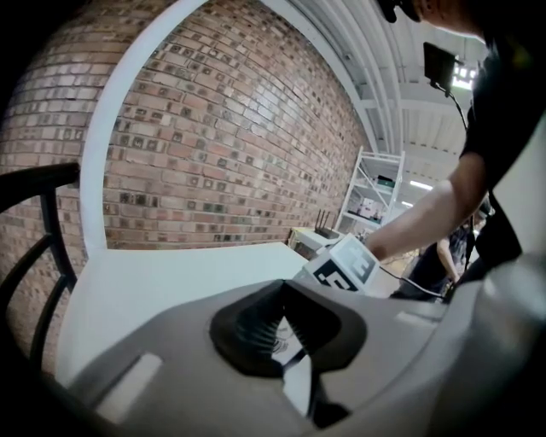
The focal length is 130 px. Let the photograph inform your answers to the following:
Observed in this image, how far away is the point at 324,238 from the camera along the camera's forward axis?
104.2cm

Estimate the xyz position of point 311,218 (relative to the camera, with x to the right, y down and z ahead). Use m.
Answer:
(0.373, 0.016, 1.278)

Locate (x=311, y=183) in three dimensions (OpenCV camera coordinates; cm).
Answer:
(32.6, -29.1, 110.2)

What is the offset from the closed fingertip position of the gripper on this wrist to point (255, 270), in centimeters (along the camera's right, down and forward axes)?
(-7.5, 13.3, 30.5)

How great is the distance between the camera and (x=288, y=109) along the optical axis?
0.706 m

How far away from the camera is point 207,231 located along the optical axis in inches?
25.77

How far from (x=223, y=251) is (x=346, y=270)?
0.440 m

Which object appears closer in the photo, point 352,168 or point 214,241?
point 214,241

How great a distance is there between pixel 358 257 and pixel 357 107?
2.118m

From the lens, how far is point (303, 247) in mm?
1081

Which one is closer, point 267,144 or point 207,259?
point 207,259

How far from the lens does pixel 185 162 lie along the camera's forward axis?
19.07 inches

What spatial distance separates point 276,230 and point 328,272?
34.04 inches

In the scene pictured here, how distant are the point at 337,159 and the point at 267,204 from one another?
0.985m

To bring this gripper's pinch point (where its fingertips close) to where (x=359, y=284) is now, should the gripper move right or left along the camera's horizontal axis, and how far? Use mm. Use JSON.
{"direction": "right", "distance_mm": 88}

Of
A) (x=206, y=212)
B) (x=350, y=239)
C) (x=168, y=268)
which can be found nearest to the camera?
(x=350, y=239)

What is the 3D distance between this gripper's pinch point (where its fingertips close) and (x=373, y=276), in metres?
0.119

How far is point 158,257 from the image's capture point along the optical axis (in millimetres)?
301

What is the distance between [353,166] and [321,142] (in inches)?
36.14

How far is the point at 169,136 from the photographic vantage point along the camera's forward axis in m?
0.400

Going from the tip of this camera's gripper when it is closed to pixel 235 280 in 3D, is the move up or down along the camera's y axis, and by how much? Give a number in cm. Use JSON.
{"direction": "down", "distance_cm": 13.4}

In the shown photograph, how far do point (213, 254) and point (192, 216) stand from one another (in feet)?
0.936

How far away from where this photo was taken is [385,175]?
155.0 cm

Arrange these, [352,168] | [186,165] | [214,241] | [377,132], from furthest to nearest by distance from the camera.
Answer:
[377,132] > [352,168] > [214,241] > [186,165]

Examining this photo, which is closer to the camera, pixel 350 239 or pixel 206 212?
pixel 350 239

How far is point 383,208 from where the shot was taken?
1648 mm

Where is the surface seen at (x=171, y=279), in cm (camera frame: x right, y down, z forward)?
(-26.6, 16.3, 25.8)
